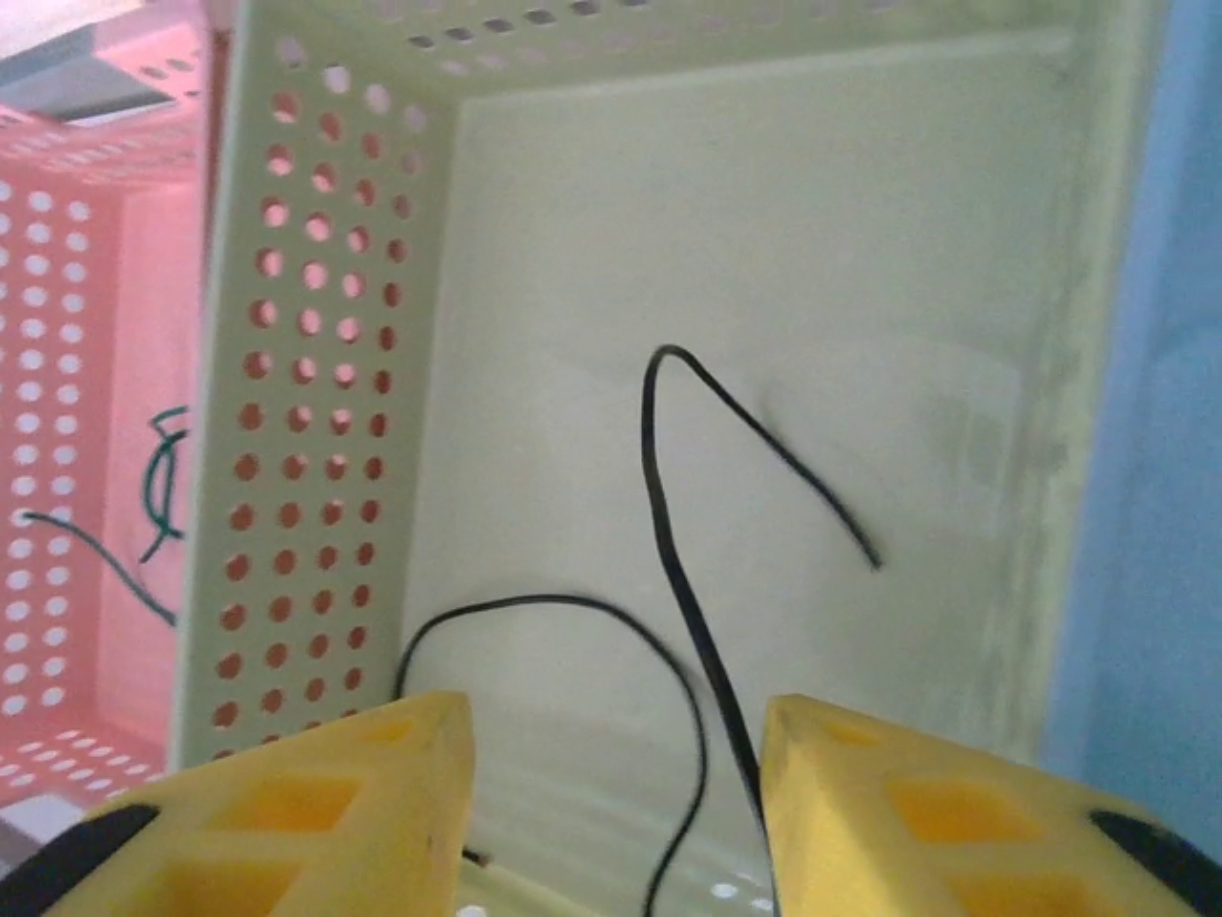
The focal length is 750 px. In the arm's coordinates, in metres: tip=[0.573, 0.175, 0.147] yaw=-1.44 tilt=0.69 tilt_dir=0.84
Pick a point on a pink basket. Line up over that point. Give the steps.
Pink basket: at (100, 201)
Where the gripper would land: (832, 601)
Error right in the picture ≈ -0.342 m
Error up in the picture ≈ 0.166 m
Picture right, in the arm's axes = (cos(yaw), sin(yaw)) = (cos(-1.44), sin(-1.44)) = (0.130, -0.991)
Picture up, in the arm's axes = (-sin(yaw), cos(yaw)) = (0.991, 0.130)
Move = error right * picture right + error up * picture up = -0.342 * (0.130, -0.991) + 0.166 * (0.991, 0.130) = (0.120, 0.361) m
Target = tip + move = (0.573, 0.175) + (0.120, 0.361) = (0.693, 0.536) m
Length of the move = sqrt(0.120^2 + 0.361^2) = 0.380 m
Lined up before the move (within 0.02 m)? 0.380 >= 0.02, so no
